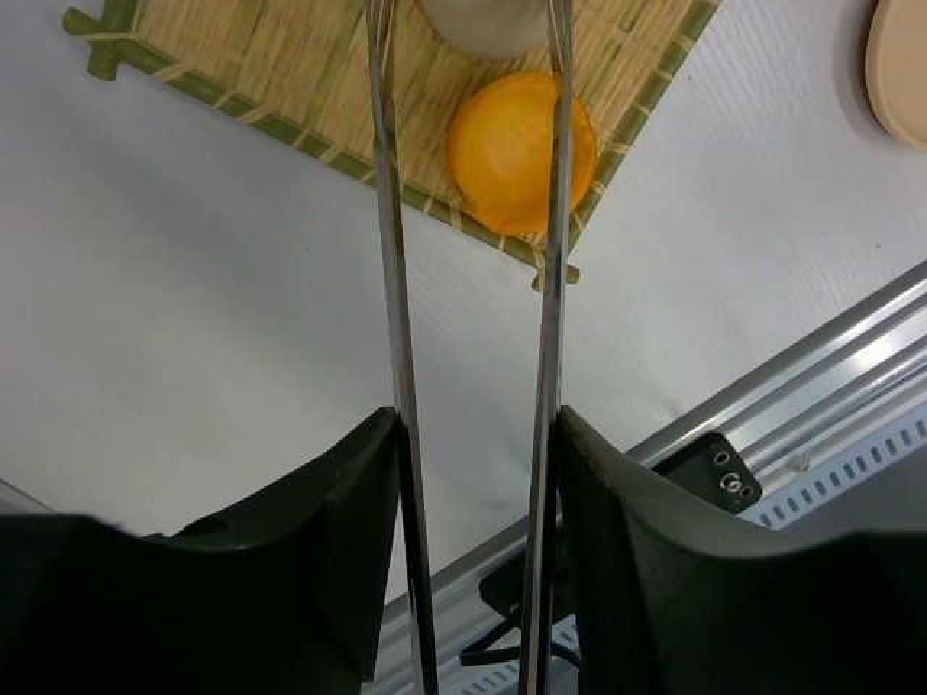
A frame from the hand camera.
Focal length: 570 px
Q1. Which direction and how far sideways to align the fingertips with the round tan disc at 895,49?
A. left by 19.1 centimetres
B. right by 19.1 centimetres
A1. B

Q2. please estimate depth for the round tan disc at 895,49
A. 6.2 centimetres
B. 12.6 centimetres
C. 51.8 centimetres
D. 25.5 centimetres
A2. D

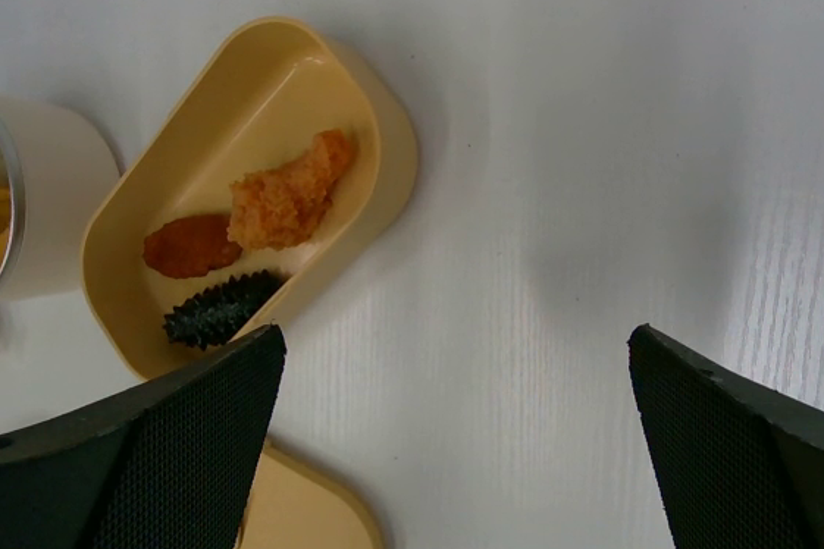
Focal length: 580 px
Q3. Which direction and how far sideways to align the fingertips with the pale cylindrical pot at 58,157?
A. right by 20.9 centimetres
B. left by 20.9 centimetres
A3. B

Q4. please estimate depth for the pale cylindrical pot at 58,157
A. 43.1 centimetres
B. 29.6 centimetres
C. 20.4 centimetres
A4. B

